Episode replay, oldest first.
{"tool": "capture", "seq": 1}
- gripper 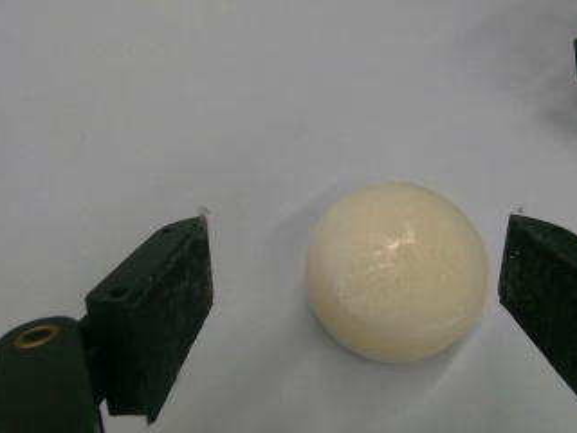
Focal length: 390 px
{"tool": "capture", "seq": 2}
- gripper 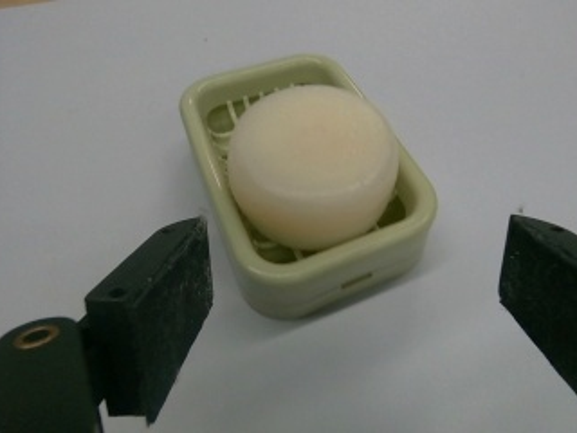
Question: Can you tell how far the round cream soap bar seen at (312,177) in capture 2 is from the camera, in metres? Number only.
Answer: 0.140

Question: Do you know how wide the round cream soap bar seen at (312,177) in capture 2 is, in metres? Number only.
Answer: 0.065

